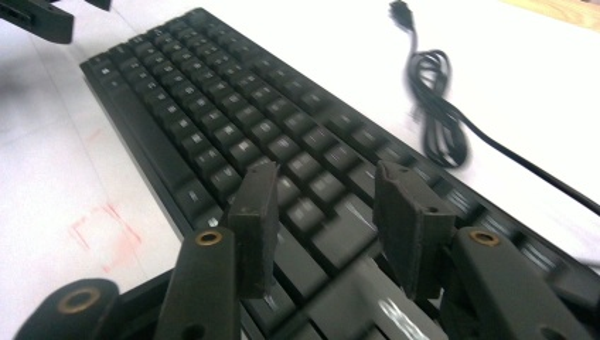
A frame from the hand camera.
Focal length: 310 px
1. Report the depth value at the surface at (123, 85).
23.9 cm
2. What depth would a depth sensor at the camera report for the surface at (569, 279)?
12.7 cm
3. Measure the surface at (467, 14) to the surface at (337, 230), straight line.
27.3 cm
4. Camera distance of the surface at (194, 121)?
21.0 cm
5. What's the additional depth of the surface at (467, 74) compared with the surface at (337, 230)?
9.5 cm
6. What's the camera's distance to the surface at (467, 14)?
29.5 cm
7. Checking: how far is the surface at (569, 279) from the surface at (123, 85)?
29.5 cm
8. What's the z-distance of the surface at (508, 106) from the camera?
21.8 cm
